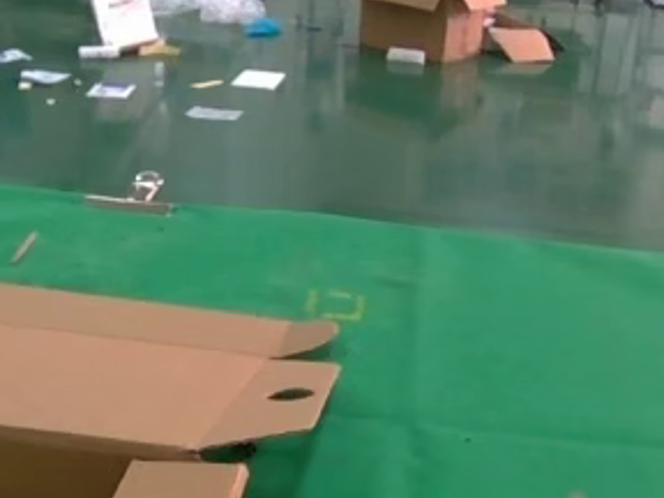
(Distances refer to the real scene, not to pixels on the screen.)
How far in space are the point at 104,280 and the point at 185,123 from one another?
8.912 feet

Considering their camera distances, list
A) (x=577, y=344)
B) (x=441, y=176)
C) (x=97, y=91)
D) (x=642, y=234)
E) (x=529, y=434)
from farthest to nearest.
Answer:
1. (x=97, y=91)
2. (x=441, y=176)
3. (x=642, y=234)
4. (x=577, y=344)
5. (x=529, y=434)

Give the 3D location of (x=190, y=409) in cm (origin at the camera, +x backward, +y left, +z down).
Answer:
(-45.5, 7.0, 8.0)

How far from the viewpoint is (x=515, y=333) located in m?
0.61

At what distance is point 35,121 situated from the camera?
10.649 feet

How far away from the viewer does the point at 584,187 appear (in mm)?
2974

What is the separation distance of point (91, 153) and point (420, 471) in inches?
106.86

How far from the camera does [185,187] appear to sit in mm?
2805

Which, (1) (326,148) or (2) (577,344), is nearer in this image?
(2) (577,344)

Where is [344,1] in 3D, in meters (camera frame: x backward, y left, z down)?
(-5.098, -0.075, -1.399)

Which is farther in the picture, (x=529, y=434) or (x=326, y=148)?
(x=326, y=148)

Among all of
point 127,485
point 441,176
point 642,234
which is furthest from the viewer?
point 441,176

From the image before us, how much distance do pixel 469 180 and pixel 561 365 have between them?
245.4 centimetres

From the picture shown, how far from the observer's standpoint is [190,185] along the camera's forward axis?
2.82 meters

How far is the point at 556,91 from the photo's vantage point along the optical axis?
3.87 m

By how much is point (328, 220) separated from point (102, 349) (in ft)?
0.86

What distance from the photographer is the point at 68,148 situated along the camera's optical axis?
9.994ft

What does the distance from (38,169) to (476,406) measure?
2.58m

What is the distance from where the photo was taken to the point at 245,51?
4135mm

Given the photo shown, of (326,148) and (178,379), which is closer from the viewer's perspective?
(178,379)

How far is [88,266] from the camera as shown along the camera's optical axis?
66.5cm

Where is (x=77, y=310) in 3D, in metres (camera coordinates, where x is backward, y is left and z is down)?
(-0.603, 0.167, 0.040)

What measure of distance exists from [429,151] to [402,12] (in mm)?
1189
